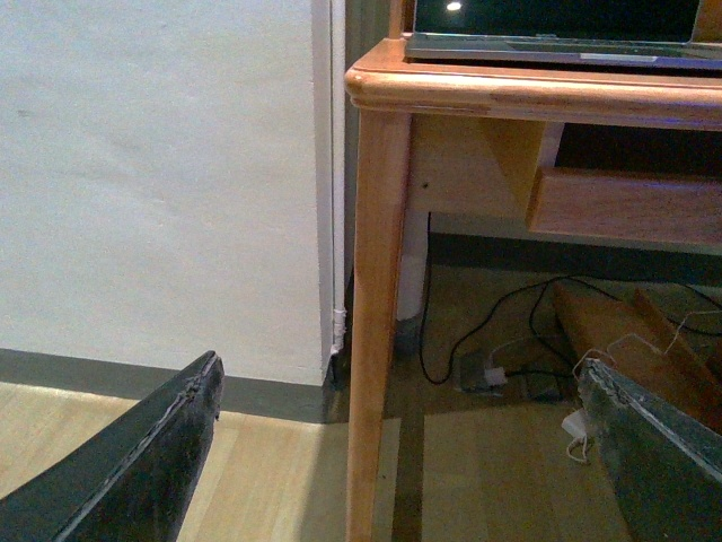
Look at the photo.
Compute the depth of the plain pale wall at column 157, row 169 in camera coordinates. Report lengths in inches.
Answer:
27.3 in.
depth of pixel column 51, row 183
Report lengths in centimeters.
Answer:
72.5 cm.
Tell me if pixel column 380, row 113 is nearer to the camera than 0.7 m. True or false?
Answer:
True.
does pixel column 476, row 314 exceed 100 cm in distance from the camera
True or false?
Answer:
True.
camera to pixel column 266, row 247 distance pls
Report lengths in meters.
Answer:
0.752 m.
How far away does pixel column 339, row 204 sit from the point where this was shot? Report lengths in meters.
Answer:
0.786 m.
